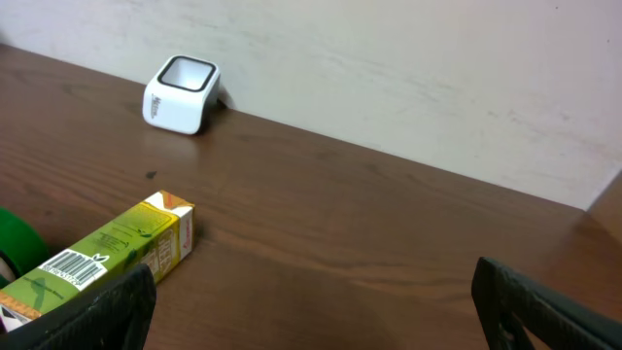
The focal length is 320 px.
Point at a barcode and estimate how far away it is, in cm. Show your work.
Pixel: (72, 266)
Edges: (66, 280), (81, 254)
Size in the image = sqrt((81 - 66)^2 + (280 - 254)^2) = 30 px
Real size: about 1.8 cm
Distance from the camera = focal length * real size / size in the image = 320 * 1.8 / 30 = 19.2 cm
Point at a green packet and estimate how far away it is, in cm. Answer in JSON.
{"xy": [148, 237], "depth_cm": 22.9}
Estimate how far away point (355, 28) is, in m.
0.529
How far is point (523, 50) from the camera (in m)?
0.524
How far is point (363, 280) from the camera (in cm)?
32.6
